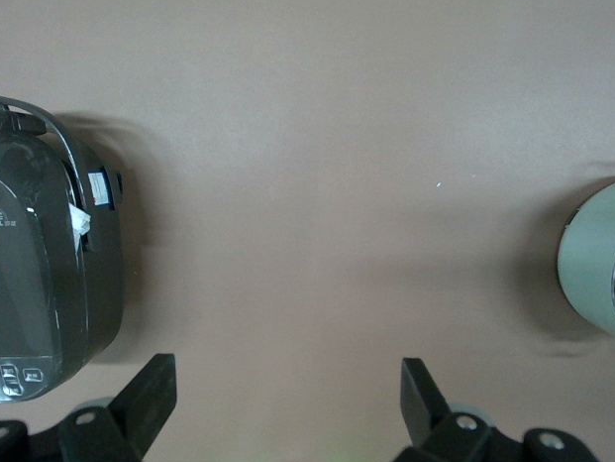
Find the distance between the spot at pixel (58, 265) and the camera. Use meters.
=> 0.46 m.
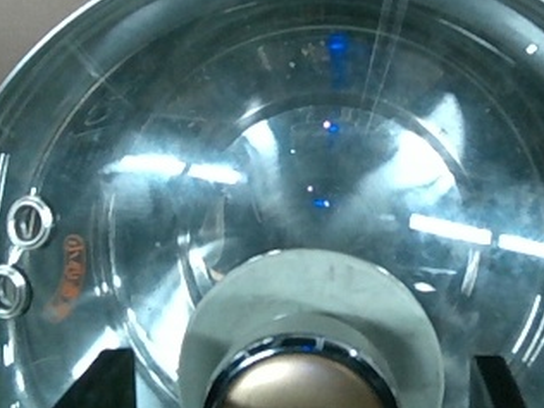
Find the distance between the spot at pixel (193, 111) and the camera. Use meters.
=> 0.22 m.
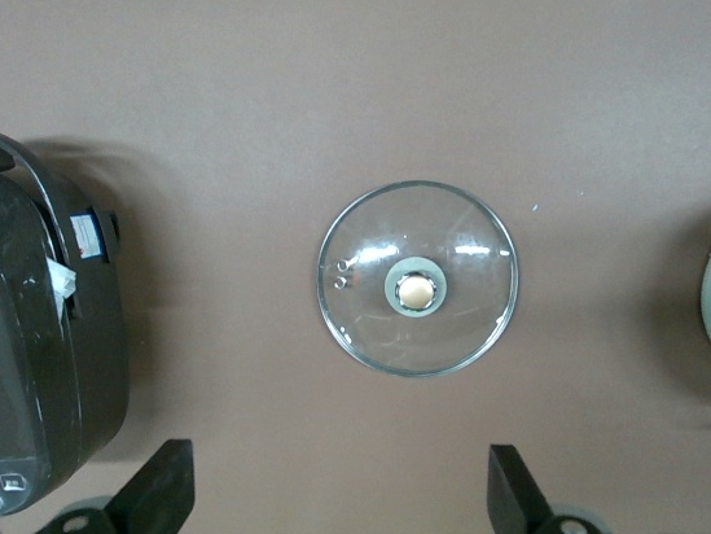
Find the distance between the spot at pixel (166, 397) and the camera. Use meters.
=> 0.65 m.
